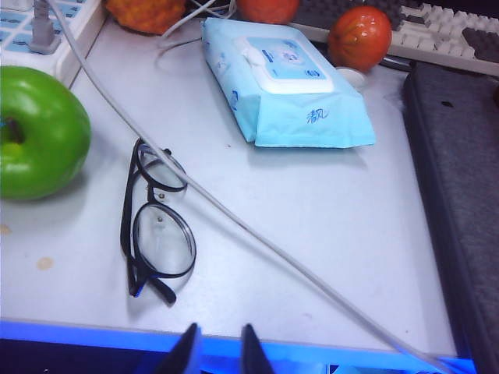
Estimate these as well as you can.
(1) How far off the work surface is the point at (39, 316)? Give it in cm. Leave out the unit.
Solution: 0.0
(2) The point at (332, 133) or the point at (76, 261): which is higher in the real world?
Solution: point at (332, 133)
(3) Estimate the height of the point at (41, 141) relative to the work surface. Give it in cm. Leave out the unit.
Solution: 5.3
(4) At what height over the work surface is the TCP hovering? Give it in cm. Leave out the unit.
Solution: 10.8
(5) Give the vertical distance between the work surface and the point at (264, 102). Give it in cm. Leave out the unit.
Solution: 4.3
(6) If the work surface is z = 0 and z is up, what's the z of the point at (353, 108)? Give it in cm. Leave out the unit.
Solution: 3.8
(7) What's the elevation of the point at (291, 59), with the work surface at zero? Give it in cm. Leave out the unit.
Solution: 4.2
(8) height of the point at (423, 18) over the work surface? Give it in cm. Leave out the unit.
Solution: 4.4
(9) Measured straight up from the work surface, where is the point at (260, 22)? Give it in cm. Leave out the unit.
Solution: 4.3
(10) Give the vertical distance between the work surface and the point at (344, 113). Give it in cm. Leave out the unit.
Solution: 3.6
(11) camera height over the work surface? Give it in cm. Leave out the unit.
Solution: 20.2
